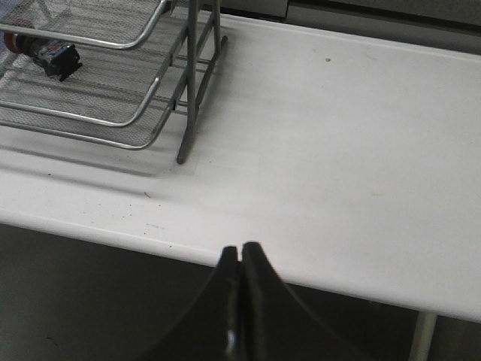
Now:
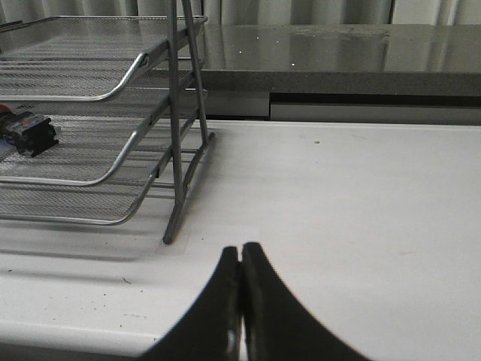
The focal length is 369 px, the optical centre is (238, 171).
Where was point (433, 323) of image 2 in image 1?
[380, 256]
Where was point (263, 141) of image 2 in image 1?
[275, 52]
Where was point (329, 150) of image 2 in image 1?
[337, 72]
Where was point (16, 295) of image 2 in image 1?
[58, 198]
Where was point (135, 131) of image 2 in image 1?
[157, 78]
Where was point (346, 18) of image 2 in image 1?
out of view
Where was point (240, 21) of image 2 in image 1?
out of view
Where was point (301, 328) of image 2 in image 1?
on the gripper
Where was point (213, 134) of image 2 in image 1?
[225, 38]
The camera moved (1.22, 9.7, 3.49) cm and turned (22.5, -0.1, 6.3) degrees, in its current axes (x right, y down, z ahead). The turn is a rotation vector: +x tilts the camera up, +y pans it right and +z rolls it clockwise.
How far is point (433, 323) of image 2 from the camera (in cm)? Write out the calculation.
Match in image 1: (380, 256)
Lens distortion: small
Without the rotation = (380, 256) rotated by (-22.5, 0.1, -6.3) degrees = (426, 412)
Disparity in y = 412 - 323 = 89 px
Pixels from centre = 412 - 171 = 241 px
Depth = (focal length * move down - pixels from centre * move ahead) / disparity = (369 * 9.7 - 241 * 3.49) / 89 = (3579.3 - 841.09) / 89 = 2738.21 / 89 = 30.8 cm
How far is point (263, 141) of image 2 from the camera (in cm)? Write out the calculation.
Match in image 1: (275, 52)
Lens distortion: small
Without the rotation = (275, 52) rotated by (-22.5, 0.1, -6.3) degrees = (269, 197)
Disparity in y = 197 - 141 = 56 px
Pixels from centre = 197 - 171 = 26 px
Depth = (focal length * move down - pixels from centre * move ahead) / disparity = (369 * 9.7 - 26 * 3.49) / 56 = (3579.3 - 90.74) / 56 = 3488.56 / 56 = 62.3 cm
